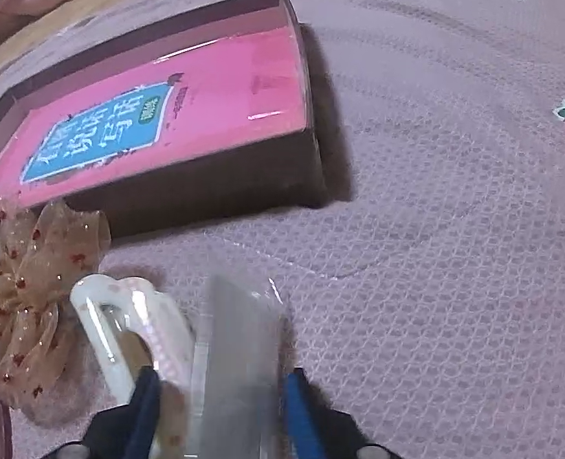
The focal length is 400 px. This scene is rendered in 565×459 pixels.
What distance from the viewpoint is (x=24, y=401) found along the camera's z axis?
0.121 meters

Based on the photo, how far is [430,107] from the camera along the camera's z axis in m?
0.201

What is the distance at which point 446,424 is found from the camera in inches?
4.12

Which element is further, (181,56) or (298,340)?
(181,56)

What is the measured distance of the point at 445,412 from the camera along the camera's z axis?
0.107 m

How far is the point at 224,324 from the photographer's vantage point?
0.122 meters

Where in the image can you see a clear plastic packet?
(239, 406)

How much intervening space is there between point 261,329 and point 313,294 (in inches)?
1.03

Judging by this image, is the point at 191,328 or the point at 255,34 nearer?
the point at 191,328

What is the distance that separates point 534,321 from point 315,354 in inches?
3.17

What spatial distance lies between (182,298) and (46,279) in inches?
2.25

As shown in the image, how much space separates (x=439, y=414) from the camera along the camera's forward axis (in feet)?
0.352

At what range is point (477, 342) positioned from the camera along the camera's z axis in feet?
0.389

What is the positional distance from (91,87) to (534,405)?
0.412 meters

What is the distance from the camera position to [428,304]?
132 millimetres

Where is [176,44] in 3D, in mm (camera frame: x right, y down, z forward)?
(-91, -174, 331)

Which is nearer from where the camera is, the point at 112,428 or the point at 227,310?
the point at 112,428

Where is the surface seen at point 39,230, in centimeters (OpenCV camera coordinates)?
(-9.7, -0.2, 14.0)
